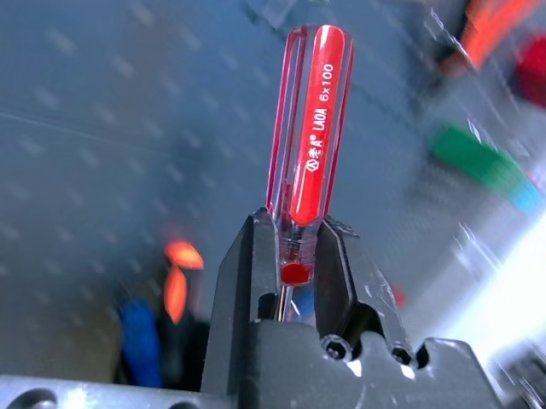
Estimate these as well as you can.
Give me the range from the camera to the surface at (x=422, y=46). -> Around 26.1 centimeters
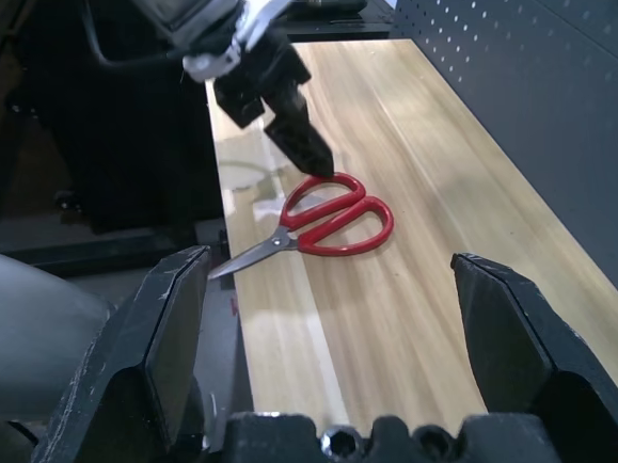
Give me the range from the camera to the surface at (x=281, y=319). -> Around 28.7 centimeters
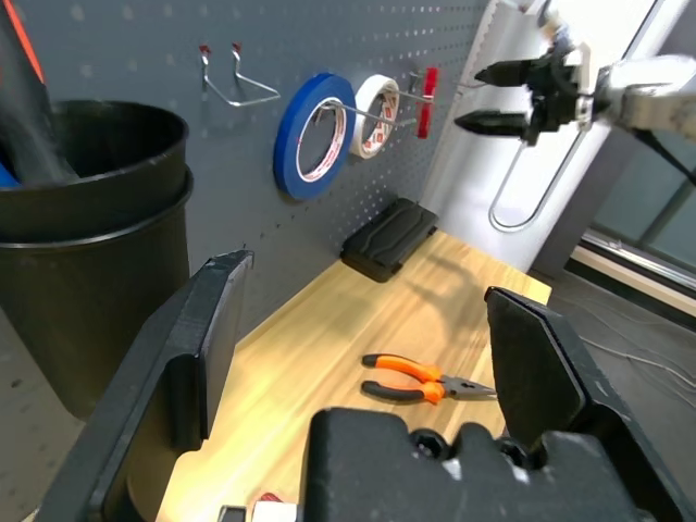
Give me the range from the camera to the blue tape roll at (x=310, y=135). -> Around 38.8 centimeters
